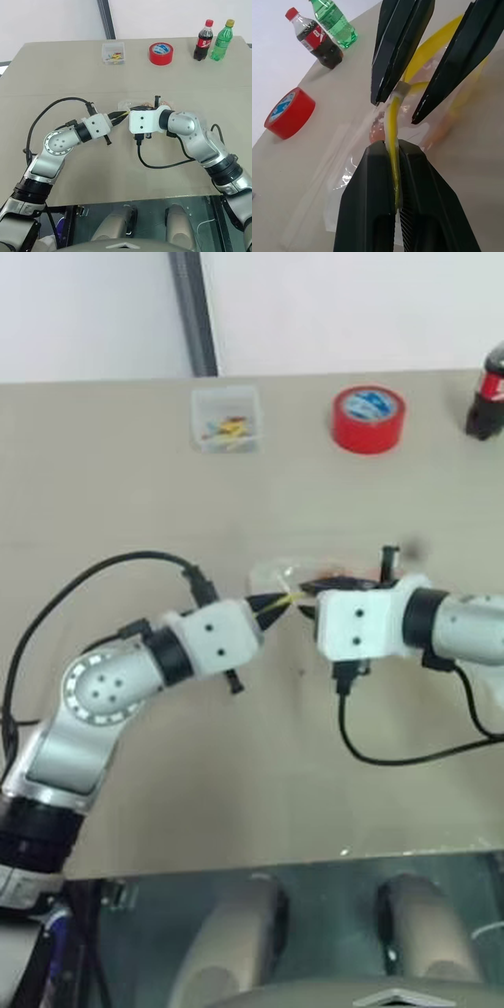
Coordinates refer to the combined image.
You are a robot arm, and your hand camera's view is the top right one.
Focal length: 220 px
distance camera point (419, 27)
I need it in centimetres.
8.8 cm
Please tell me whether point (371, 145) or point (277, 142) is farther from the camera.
point (277, 142)
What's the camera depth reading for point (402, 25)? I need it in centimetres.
8.4 cm
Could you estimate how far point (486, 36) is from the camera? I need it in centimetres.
8.3 cm
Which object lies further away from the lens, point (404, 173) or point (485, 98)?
point (485, 98)
